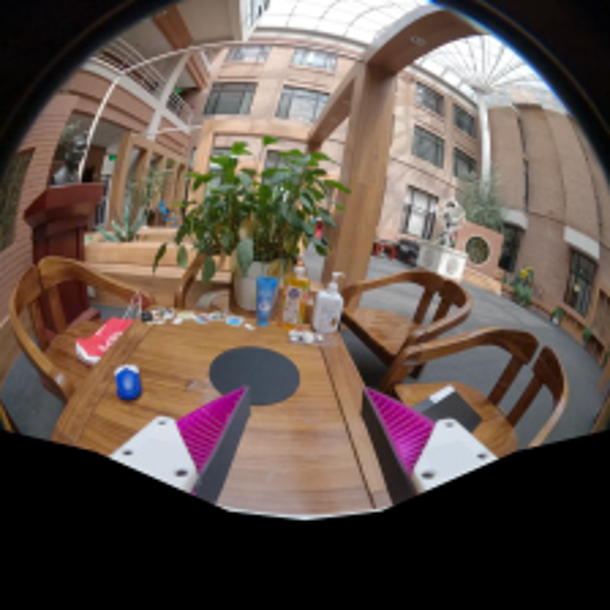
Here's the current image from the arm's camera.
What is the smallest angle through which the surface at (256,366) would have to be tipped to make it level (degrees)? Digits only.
2
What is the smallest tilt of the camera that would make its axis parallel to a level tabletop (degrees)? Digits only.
22
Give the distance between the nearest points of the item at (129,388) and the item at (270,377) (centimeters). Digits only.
16.5
